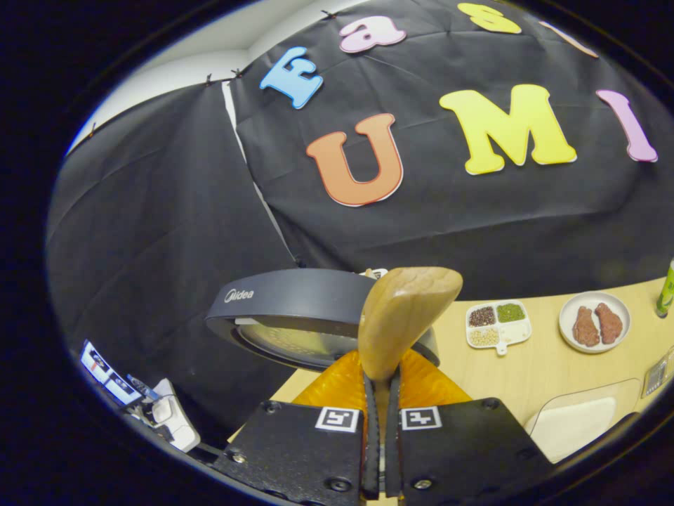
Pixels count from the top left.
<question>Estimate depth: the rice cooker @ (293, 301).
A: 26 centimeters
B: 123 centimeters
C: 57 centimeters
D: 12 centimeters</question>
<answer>D</answer>
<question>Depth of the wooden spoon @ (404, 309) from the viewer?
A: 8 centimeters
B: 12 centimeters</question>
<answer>A</answer>
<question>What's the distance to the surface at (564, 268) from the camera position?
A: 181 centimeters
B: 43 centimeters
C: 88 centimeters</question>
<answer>B</answer>
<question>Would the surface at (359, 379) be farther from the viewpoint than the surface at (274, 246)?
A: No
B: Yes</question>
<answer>A</answer>
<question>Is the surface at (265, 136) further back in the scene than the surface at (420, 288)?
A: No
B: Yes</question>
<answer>B</answer>
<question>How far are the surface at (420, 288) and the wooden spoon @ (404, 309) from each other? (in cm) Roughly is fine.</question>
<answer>1 centimeter.</answer>
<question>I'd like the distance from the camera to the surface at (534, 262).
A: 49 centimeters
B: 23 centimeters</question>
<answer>A</answer>
